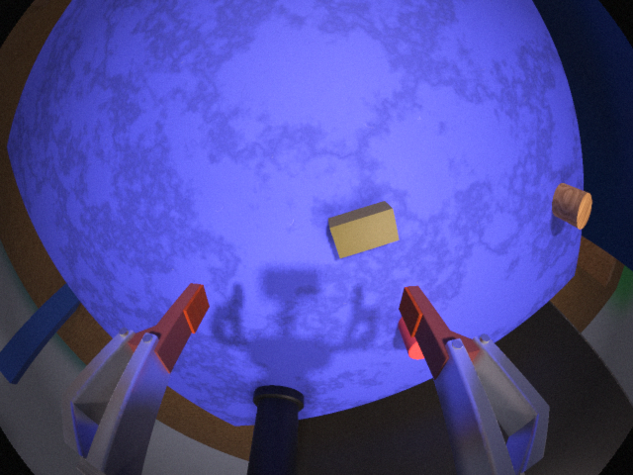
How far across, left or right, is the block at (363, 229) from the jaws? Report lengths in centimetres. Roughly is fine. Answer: That's 5cm to the right.
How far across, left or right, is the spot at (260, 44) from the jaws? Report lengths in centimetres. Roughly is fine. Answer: That's 4cm to the left.
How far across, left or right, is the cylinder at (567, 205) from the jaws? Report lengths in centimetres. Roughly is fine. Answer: That's 33cm to the right.
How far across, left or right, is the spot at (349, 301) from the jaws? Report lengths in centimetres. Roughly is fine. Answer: That's 4cm to the right.
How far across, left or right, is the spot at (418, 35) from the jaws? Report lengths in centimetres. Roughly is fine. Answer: That's 10cm to the right.
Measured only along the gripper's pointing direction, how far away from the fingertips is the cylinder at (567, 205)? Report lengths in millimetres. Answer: Around 71mm to go.
